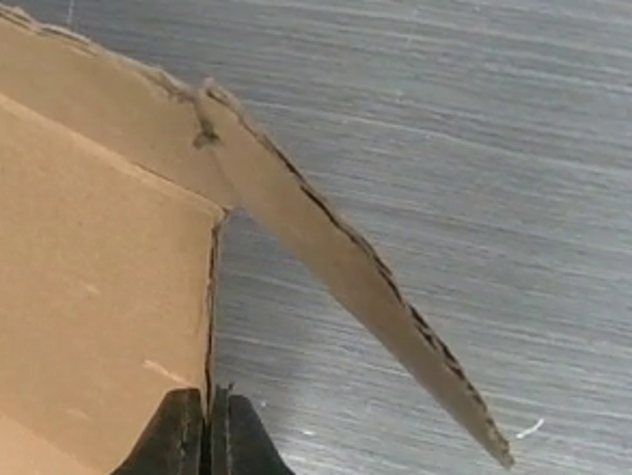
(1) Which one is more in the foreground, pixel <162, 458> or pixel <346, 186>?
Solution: pixel <162, 458>
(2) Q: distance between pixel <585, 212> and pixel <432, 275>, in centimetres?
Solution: around 6.4 cm
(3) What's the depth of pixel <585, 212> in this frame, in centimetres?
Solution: around 35.2 cm
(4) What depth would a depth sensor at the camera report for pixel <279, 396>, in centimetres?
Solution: around 34.9 cm
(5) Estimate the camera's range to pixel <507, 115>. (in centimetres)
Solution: around 35.6 cm
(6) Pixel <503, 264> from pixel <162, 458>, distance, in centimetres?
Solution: around 26.4 cm
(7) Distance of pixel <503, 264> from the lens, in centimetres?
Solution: around 35.1 cm
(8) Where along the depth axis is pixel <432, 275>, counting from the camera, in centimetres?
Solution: around 35.2 cm
